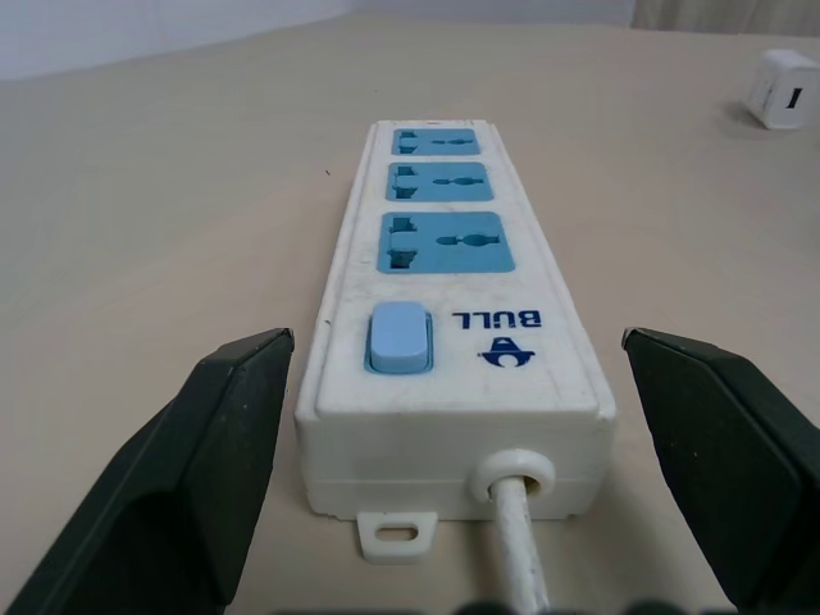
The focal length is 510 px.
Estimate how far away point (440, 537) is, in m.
0.10
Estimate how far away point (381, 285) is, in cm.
11.7
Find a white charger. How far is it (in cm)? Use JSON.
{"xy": [782, 99], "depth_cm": 29.0}
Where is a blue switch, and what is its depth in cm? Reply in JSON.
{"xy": [400, 345], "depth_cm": 9.4}
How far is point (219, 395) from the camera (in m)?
0.07
